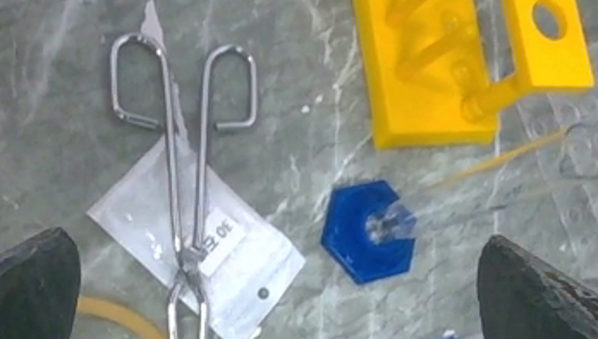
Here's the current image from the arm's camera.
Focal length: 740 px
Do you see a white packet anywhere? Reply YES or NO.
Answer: YES
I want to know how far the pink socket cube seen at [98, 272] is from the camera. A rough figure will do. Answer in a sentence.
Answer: I can't find the pink socket cube in this picture.
